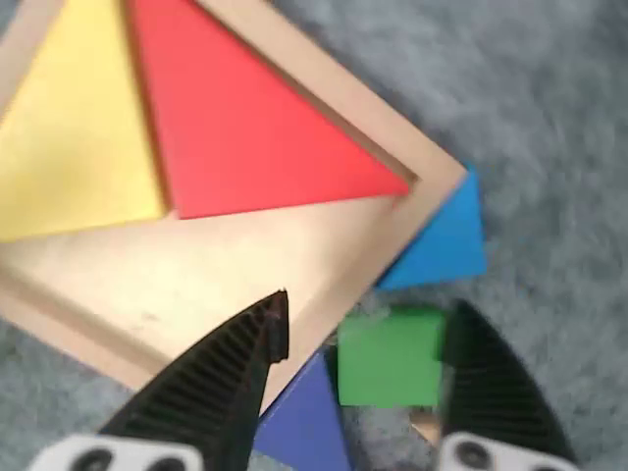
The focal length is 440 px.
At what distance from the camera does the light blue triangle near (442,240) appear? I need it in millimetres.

Depth: 133 millimetres.

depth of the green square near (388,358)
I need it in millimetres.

Roughly 149 millimetres.

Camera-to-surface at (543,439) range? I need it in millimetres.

About 76 millimetres.

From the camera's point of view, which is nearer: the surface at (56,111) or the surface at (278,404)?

The surface at (56,111) is the nearer one.

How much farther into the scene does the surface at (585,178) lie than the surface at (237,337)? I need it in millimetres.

Close to 26 millimetres.

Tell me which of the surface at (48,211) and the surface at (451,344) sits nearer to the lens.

The surface at (451,344), I think.

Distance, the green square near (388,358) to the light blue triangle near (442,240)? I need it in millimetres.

~45 millimetres

